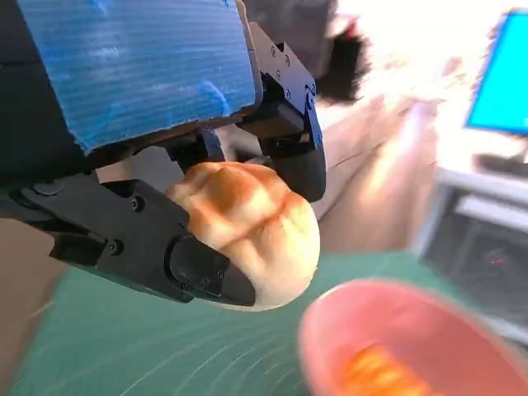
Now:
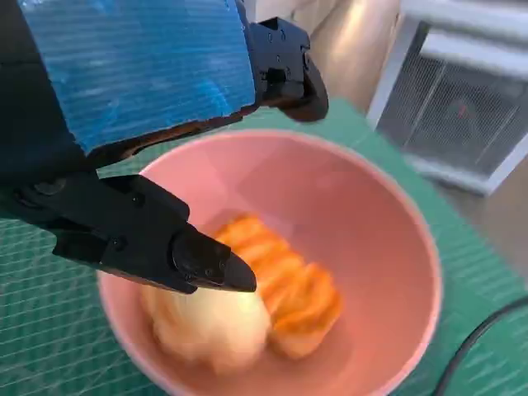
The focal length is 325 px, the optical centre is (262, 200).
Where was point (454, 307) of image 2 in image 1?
out of view
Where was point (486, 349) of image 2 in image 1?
out of view
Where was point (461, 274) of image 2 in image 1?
out of view
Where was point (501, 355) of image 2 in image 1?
out of view
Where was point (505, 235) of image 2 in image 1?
out of view
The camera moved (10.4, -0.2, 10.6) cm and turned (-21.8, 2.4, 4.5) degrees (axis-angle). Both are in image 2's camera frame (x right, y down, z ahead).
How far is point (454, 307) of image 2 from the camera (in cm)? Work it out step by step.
In image 1: out of view, so can't triangulate
Depth by eye ≈ 27.7 cm
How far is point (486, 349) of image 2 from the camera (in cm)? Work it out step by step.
In image 1: out of view, so can't triangulate
Depth by eye ≈ 25.5 cm
